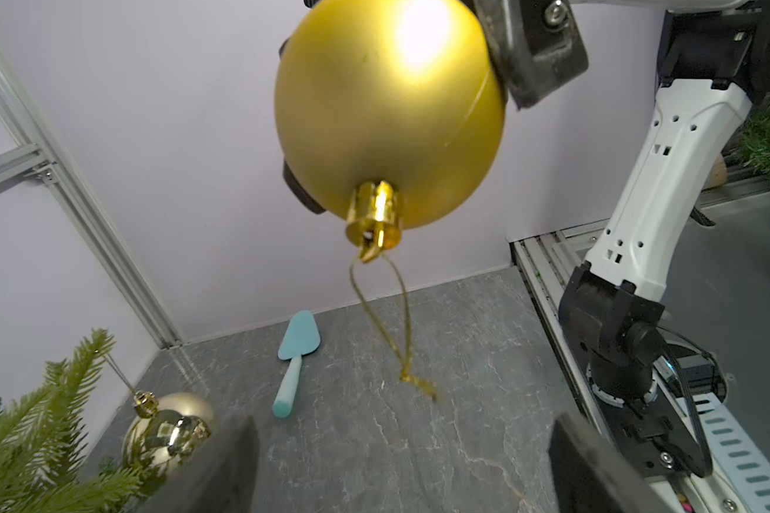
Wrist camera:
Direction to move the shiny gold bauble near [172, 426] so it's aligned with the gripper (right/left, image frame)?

right

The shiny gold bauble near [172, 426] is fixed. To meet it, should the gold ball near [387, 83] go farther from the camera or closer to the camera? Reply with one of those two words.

farther

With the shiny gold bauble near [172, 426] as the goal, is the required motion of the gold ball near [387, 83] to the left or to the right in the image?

left

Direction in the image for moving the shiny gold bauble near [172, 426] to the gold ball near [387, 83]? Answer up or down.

up

